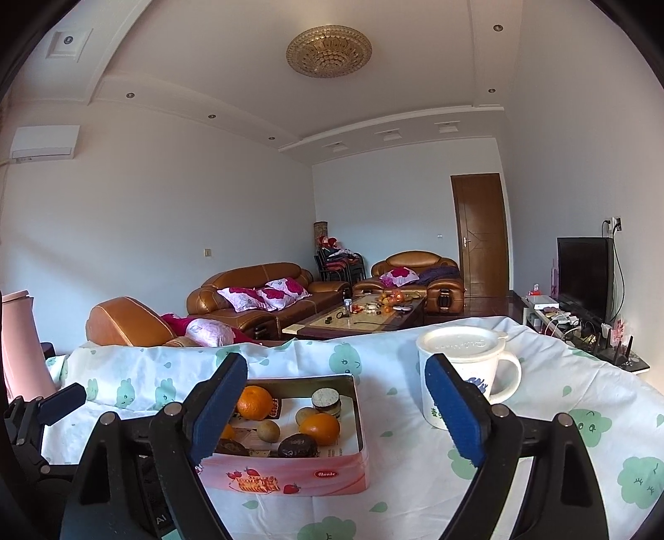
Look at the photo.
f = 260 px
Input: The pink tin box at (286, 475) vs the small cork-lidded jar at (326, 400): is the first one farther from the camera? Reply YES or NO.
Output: NO
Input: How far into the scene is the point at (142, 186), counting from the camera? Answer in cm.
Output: Roughly 204.7 centimetres from the viewpoint.
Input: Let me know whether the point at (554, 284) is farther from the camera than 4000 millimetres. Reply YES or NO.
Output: NO
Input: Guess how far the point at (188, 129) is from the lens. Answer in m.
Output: Depth: 2.508 metres.
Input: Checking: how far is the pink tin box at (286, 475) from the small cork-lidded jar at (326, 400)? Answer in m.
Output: They're about 0.121 metres apart.
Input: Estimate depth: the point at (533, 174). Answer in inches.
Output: 90.5 inches.
